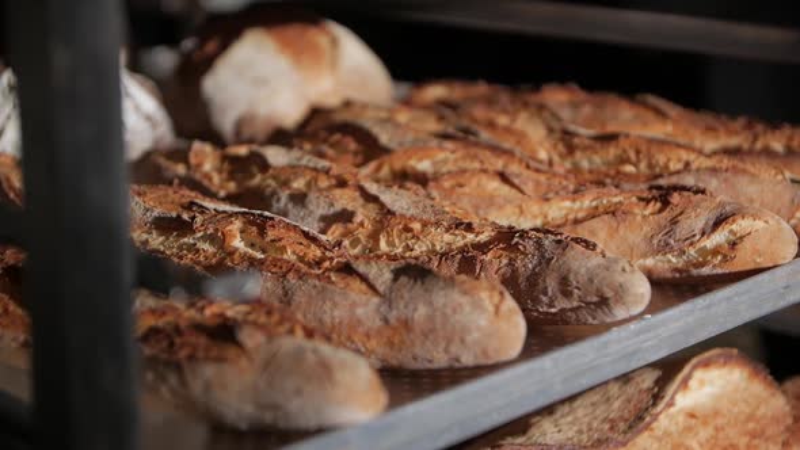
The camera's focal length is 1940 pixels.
Looking through the camera, the baguette located at <418, 229> is about 1.36 m away.
